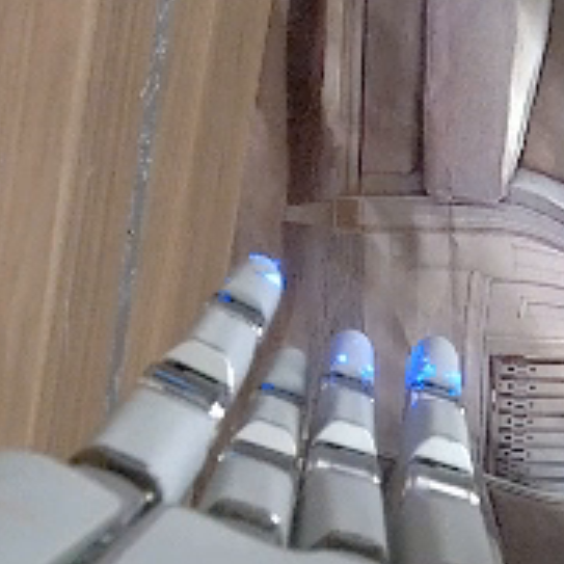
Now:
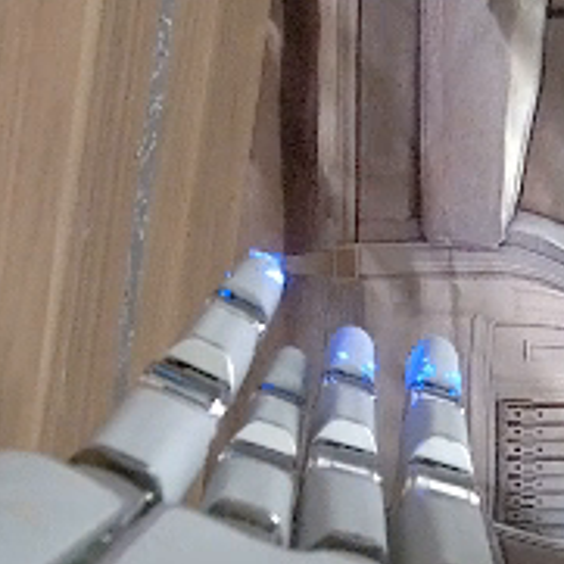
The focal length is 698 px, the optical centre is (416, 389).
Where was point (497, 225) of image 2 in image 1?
[498, 182]
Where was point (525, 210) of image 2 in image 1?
[527, 168]
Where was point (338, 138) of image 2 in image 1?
[342, 89]
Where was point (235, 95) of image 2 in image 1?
[241, 41]
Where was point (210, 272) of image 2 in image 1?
[213, 218]
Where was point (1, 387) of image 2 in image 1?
[8, 313]
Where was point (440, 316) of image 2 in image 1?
[438, 270]
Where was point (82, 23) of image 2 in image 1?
out of view
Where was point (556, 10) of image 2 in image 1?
out of view
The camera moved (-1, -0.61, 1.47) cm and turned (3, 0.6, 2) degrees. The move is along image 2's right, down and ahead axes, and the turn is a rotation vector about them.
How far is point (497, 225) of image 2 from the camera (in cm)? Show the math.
Match in image 1: (498, 182)
Lens distortion: small, but non-square pixels can throw off triangulation
Depth by eye ≈ 56.5 cm
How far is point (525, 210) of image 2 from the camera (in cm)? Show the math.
Match in image 1: (527, 168)
Lens distortion: small, but non-square pixels can throw off triangulation
Depth by eye ≈ 59.2 cm
